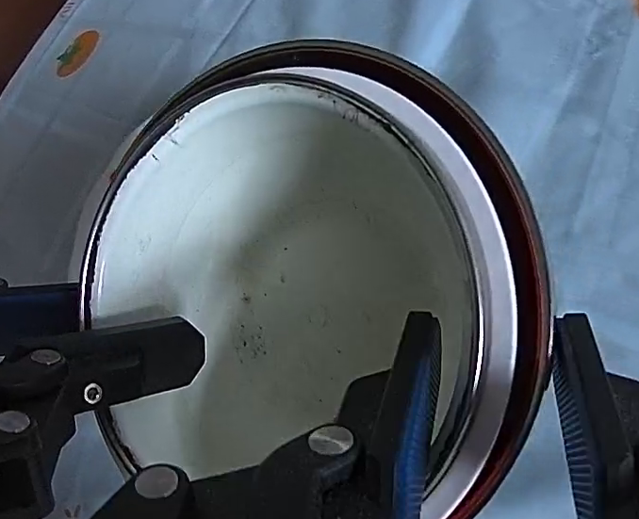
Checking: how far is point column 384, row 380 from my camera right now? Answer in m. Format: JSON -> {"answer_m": 0.105}
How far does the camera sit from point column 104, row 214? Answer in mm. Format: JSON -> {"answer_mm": 146}
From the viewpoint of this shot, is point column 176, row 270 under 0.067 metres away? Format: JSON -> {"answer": false}
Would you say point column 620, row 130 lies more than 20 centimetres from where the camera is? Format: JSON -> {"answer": true}
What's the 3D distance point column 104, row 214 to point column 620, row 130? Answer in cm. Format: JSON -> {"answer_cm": 22.5}
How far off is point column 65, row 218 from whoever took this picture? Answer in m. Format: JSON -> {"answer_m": 0.393}
